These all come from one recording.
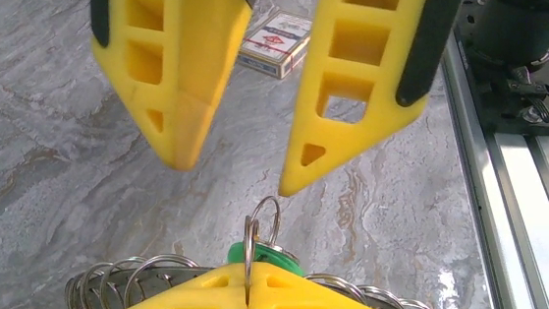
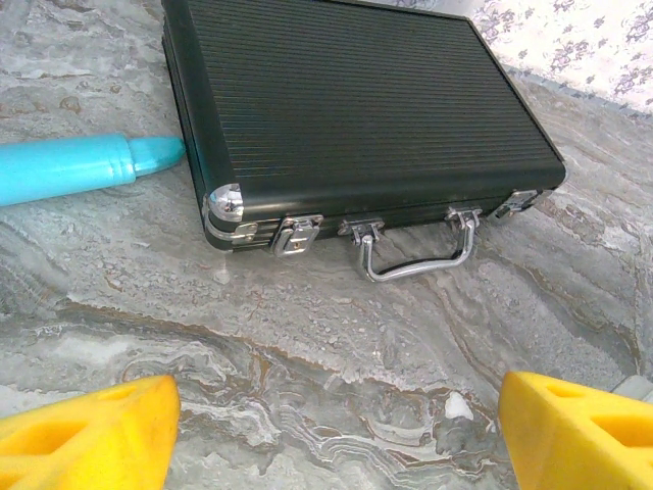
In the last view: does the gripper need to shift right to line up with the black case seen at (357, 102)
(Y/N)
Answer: Y
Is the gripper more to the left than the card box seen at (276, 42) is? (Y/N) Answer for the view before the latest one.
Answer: Y
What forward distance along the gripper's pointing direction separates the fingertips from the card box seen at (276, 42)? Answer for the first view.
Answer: 0.330 metres
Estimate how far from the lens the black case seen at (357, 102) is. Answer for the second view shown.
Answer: 0.283 metres
